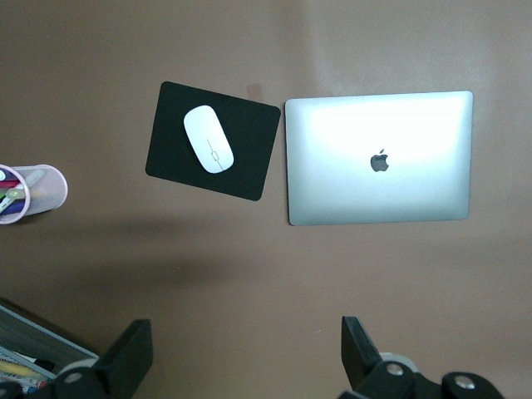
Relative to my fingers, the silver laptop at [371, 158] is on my right.
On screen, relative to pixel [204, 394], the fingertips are higher.
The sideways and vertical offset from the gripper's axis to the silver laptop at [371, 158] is 7.1 inches to the right and 4.1 inches up.
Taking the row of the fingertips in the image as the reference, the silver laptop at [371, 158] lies above it.
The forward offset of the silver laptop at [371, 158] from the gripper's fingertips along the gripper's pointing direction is 14.8 inches.
